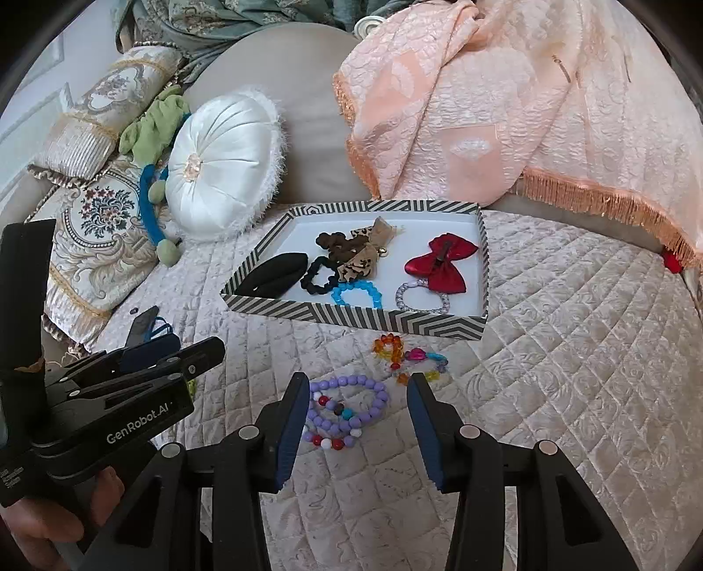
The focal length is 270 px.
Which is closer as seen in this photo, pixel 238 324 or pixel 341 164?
pixel 238 324

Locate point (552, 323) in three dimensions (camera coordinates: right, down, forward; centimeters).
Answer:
(21.6, 1.3, 23.8)

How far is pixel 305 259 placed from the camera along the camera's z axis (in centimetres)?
37.1

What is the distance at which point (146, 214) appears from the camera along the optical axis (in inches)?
21.01

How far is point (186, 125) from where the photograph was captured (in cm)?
46.1

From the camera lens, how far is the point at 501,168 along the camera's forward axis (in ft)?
1.087

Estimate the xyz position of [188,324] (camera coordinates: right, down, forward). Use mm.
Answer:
(-254, 19, 363)

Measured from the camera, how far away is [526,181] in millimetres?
332

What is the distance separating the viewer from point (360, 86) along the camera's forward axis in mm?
381

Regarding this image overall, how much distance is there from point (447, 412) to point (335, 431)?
0.150 m

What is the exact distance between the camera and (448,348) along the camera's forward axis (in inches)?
10.02

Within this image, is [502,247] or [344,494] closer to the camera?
[344,494]

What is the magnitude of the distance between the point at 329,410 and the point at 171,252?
567 mm

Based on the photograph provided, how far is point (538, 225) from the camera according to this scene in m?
0.356

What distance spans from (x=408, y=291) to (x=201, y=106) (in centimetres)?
65.1

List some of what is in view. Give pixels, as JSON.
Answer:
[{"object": "purple bead bracelet", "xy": [349, 402]}, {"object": "silver bracelet", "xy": [422, 299]}]

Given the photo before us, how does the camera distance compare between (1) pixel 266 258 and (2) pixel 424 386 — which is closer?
(2) pixel 424 386

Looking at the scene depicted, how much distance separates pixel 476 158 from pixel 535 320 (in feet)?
0.893
